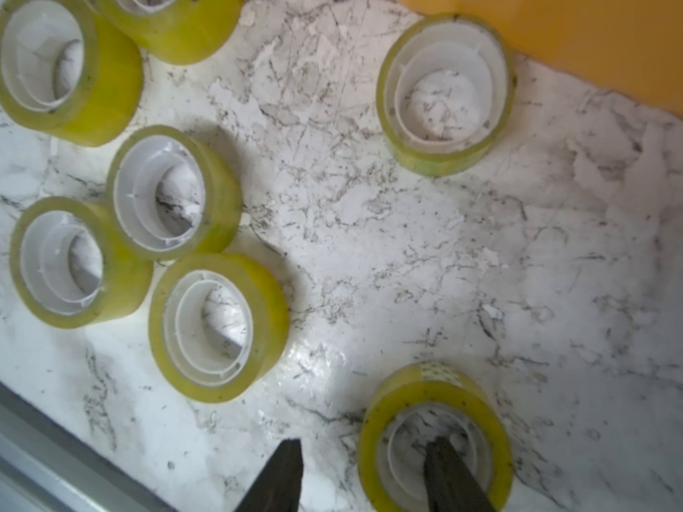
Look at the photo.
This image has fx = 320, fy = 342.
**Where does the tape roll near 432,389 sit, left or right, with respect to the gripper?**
right

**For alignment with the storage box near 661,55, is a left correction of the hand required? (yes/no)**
no

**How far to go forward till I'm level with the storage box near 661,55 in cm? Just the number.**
5.6

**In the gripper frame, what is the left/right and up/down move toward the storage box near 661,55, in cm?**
9.0 right / 10.2 up

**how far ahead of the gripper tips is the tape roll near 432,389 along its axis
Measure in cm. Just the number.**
1.1

